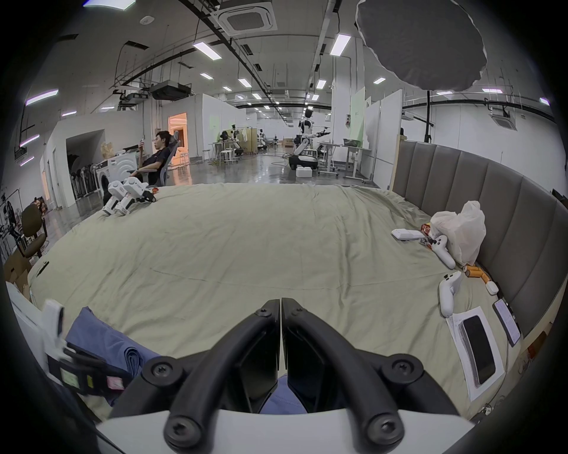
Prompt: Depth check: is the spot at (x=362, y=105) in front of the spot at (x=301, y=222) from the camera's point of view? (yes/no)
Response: No

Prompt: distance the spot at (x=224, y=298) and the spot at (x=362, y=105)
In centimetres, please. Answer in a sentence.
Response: Going straight from the spot at (x=224, y=298) to the spot at (x=362, y=105) covers 416.7 cm.

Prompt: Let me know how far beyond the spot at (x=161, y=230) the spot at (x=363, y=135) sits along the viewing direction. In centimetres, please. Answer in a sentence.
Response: The spot at (x=363, y=135) sits deeper in the scene than the spot at (x=161, y=230), by 254.7 cm.

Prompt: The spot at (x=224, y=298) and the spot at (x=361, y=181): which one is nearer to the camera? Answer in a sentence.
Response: In the depth comparison of the spot at (x=224, y=298) and the spot at (x=361, y=181), the closer one is the spot at (x=224, y=298).

